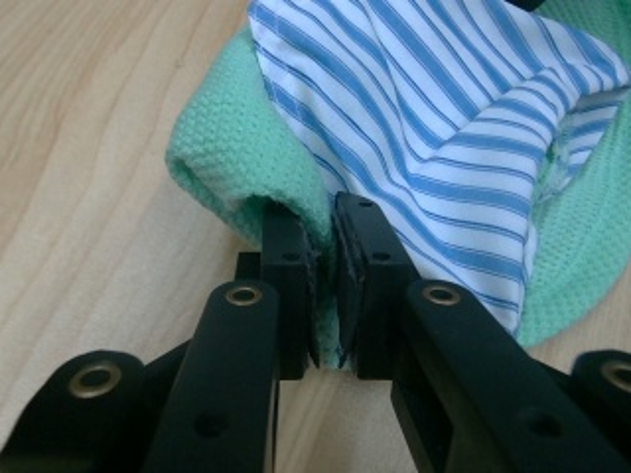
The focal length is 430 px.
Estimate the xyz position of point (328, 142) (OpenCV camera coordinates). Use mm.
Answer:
(3, -24, 110)

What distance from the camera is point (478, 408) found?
0.172 ft

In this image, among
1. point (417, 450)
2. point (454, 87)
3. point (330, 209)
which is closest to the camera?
point (417, 450)

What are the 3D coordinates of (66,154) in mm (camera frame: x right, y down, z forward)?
(-85, -28, 141)

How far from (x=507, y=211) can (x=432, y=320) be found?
0.063 metres

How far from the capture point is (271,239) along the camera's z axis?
0.289ft

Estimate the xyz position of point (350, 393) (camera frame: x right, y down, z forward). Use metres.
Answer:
(0.009, 0.043, 0.118)

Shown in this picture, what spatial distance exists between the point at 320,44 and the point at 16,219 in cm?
10.7

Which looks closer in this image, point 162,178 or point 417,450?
point 417,450

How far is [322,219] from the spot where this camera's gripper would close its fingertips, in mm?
15

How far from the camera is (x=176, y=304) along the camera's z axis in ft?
0.403

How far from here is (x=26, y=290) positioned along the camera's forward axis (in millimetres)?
120

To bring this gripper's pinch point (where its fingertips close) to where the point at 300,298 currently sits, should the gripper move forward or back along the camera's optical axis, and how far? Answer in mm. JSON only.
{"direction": "back", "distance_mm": 31}

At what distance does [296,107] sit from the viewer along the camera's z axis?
0.345ft

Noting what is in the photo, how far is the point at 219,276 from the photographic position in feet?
0.418

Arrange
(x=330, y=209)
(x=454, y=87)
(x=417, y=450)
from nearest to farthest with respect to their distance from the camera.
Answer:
1. (x=417, y=450)
2. (x=330, y=209)
3. (x=454, y=87)

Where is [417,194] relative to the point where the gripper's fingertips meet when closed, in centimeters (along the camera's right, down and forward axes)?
(2.8, -1.5, 1.8)

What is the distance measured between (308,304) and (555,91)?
0.373 feet

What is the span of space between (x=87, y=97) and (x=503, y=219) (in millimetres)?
145

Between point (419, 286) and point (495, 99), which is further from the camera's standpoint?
point (495, 99)

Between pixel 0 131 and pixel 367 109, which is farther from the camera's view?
pixel 0 131

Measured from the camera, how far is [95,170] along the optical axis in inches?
5.47

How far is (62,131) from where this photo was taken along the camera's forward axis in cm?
14.4

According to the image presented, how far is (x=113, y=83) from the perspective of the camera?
15.4 cm

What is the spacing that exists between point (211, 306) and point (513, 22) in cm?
13.6

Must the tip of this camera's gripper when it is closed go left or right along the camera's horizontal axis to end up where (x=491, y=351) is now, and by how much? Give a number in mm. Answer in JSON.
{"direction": "right", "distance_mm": 22}

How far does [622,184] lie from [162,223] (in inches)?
5.80
